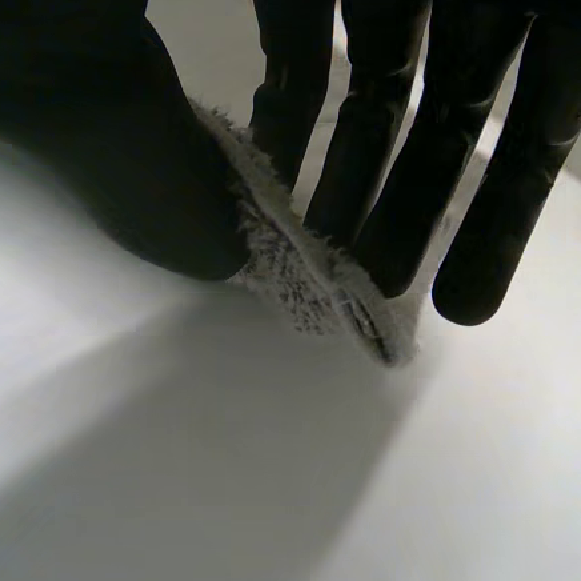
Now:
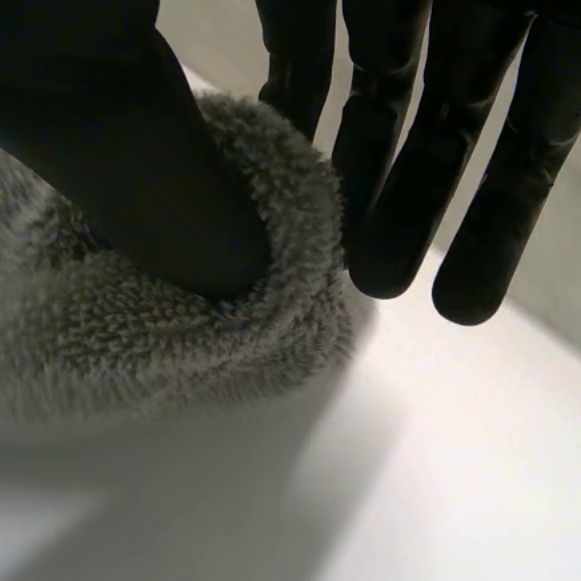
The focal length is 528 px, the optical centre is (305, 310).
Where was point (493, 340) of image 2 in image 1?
[557, 223]
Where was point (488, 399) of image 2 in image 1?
[546, 284]
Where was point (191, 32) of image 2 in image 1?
out of view
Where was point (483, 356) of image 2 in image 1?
[544, 239]
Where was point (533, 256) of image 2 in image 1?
out of view
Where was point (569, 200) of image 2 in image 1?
out of view
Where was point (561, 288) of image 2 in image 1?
out of view
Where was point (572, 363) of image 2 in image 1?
out of view
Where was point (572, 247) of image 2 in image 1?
out of view
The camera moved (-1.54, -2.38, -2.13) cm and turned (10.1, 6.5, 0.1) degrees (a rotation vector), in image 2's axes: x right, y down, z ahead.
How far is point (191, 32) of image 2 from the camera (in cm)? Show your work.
Match in image 1: out of view, so can't triangulate
Estimated depth ≈ 72.8 cm
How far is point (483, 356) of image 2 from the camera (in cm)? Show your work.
Match in image 1: (544, 239)
Lens distortion: small
With the camera's turn undone = (544, 239) rotated by (-10.1, -6.5, -0.1) degrees = (473, 333)
Parallax in y = 333 - 356 = -23 px
Pixels from centre = 333 - 310 = 23 px
Depth = (focal length · move down - pixels from centre · move ahead) / parallax = (528 · (-2.38) - 23 · (-2.13)) / (-23) = (-1256.64 - (-48.99)) / (-23) = -1207.65 / (-23) = 52.5 cm
